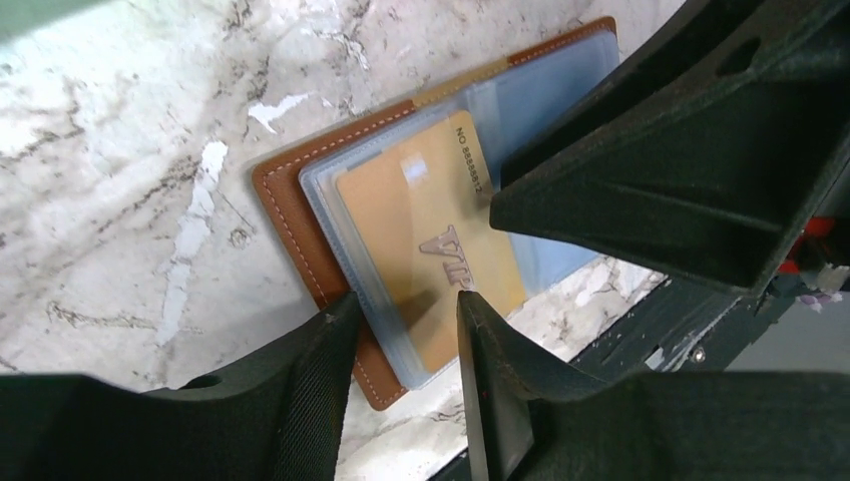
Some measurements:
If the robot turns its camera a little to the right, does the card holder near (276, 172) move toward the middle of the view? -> no
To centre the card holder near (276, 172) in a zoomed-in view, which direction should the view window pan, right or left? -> left
